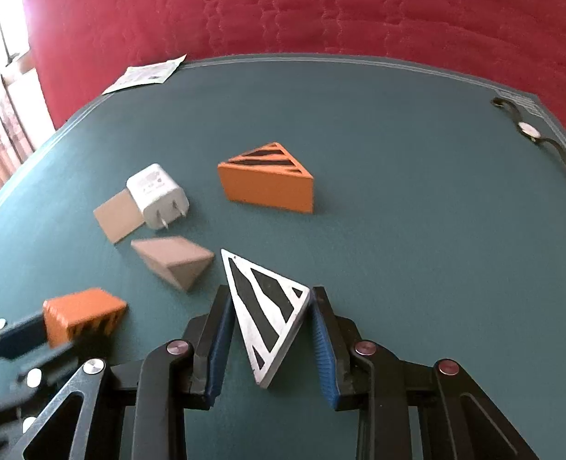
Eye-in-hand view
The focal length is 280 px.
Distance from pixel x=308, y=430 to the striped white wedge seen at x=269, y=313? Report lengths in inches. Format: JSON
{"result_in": 2.2}

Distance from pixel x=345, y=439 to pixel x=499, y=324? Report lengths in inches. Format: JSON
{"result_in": 3.9}

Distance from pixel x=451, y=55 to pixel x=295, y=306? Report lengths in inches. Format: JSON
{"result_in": 18.3}

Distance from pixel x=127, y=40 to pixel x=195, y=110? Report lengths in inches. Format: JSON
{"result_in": 14.2}

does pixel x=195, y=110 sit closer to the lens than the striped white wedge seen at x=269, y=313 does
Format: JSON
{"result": false}

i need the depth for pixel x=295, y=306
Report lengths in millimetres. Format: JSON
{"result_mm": 101}

